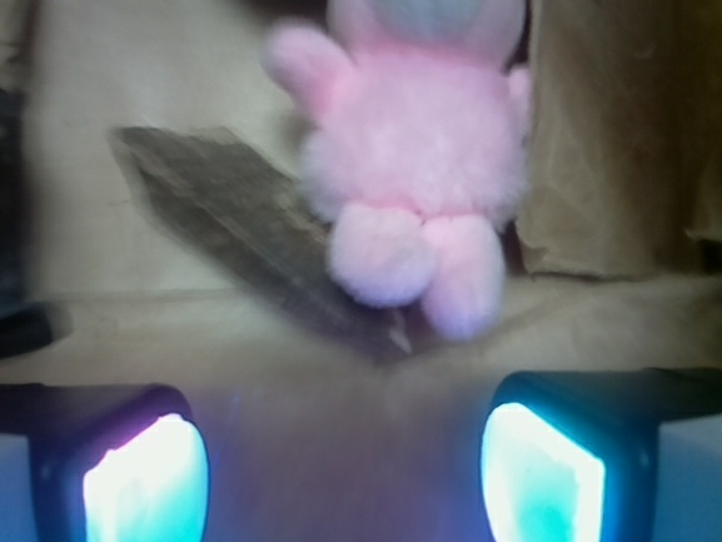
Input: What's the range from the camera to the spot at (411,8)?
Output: Roughly 6.5 cm.
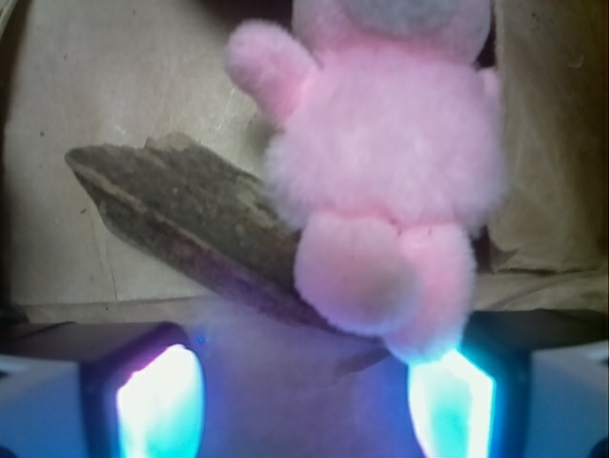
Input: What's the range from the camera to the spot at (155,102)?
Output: Roughly 6.7 cm.
